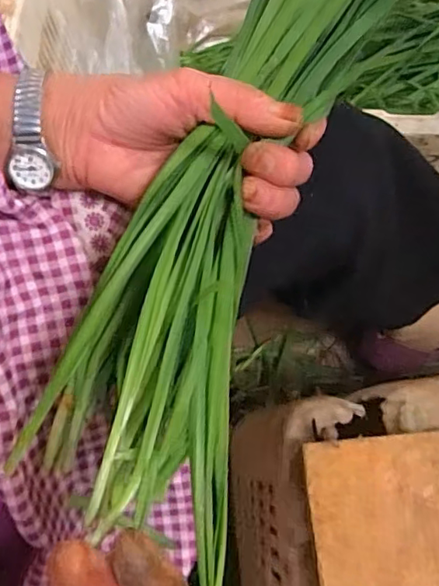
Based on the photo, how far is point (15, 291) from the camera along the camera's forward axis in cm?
28.5

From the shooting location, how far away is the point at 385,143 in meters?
0.349

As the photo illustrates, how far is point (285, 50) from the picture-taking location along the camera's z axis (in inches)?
9.75

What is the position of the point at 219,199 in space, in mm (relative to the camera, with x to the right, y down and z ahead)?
(0, -43, 246)

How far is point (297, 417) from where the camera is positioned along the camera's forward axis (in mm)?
347

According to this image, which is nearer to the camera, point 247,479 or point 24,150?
point 24,150

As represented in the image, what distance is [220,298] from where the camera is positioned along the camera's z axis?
233 millimetres

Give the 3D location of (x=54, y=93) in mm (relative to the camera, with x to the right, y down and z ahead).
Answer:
(-81, -99, 258)

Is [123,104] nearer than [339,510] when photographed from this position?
Yes

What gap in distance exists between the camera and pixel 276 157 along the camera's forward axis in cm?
23.9

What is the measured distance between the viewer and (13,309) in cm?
28.5

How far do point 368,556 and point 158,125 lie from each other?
0.241 m

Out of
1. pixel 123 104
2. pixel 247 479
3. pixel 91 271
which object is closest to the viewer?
pixel 123 104

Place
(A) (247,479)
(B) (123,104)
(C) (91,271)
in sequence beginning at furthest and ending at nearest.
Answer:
(A) (247,479) → (C) (91,271) → (B) (123,104)

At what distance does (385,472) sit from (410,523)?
2.5 cm

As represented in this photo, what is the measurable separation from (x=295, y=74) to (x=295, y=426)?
0.202 metres

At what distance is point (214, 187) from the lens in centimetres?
24.7

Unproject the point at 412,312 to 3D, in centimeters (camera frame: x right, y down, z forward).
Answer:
(18.3, 1.3, 54.3)

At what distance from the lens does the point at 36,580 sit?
0.307m

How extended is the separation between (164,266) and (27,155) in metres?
0.091

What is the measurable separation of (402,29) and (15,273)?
0.567 metres

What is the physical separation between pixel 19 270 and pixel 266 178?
0.136 m
